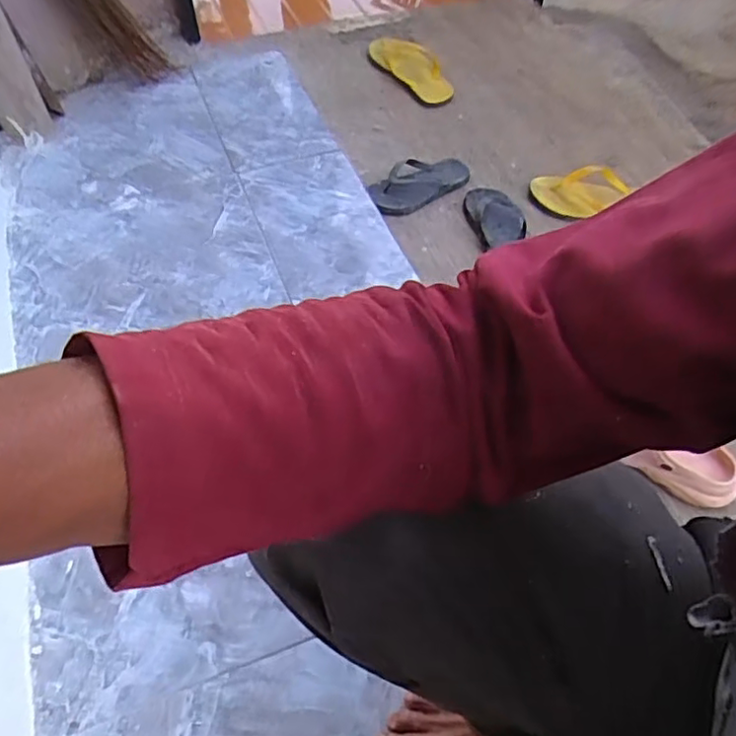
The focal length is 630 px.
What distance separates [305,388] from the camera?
215 millimetres

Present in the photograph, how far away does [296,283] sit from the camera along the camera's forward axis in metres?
0.953

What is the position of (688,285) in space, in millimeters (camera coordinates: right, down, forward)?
(107, -28, 211)

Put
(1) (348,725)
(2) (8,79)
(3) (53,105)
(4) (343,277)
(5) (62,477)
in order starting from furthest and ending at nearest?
(3) (53,105) > (2) (8,79) > (4) (343,277) > (1) (348,725) > (5) (62,477)

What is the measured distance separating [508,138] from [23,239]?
2.943 ft

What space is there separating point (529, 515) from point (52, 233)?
38.36 inches

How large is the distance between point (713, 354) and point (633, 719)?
28.0cm

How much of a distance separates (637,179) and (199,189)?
2.702 feet

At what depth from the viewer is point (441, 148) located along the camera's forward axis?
120.7cm

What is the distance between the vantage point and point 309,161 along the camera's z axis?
45.34 inches

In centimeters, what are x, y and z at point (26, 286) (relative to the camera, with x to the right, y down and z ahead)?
(-52.2, -12.4, 95.9)

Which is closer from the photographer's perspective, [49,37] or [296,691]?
[296,691]

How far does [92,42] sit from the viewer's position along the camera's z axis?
4.062 feet

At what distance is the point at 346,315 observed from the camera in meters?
0.239

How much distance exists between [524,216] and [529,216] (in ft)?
0.063

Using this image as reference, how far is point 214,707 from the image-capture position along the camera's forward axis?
2.037 ft

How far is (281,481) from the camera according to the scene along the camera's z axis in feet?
0.706

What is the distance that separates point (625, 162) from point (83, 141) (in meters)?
1.045

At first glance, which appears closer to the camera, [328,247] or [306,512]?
[306,512]

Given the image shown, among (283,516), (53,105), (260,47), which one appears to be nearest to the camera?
(283,516)

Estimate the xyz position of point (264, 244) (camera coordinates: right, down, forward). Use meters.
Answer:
(-0.166, -0.200, 1.015)

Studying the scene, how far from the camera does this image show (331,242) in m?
1.019

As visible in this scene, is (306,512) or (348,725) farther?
(348,725)
